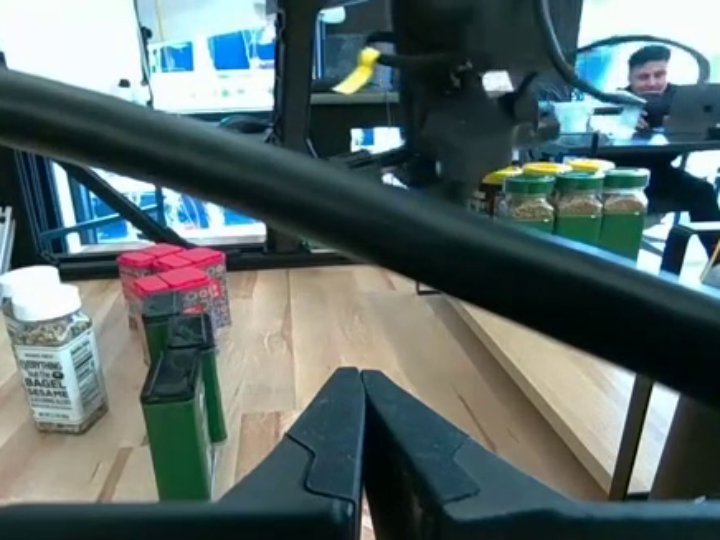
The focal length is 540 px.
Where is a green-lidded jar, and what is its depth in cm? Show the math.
Position in the image: (625, 203)
Opposite edges: (603, 210), (644, 214)
Size in pixels = √((644 − 603)² + (214 − 210)²) = 41 px
Actual size ≈ 3.9 cm
Distance = focal length × actual size / size in pixels = 540 × 3.9 / 41 = 51.4 cm
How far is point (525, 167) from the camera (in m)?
0.544
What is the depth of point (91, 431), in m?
0.411
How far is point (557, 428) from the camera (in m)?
0.351
